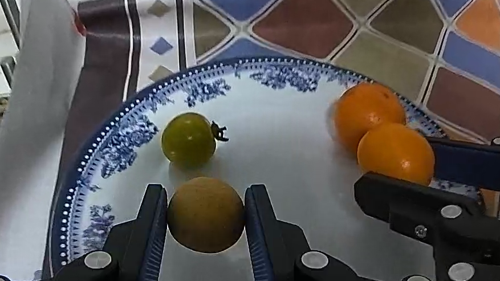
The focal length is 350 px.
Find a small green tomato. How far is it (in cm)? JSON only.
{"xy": [188, 139], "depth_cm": 17.3}
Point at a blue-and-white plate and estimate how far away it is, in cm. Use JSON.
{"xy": [118, 129], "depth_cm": 19.4}
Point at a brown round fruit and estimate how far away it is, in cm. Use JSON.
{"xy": [206, 214], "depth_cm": 10.6}
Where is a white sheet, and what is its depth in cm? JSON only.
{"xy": [37, 83], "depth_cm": 18.7}
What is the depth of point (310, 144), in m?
0.191
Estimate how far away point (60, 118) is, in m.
0.210
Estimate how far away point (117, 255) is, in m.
0.081
